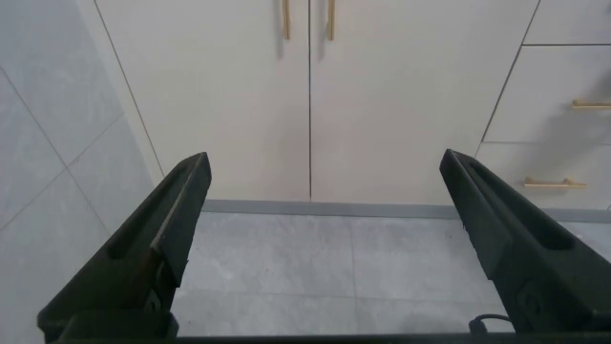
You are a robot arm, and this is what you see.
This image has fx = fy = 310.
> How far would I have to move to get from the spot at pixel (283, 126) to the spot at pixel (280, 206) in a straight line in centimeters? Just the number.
34.4
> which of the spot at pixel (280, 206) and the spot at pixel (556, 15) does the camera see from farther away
spot at pixel (280, 206)
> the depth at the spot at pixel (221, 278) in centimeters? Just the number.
82.9
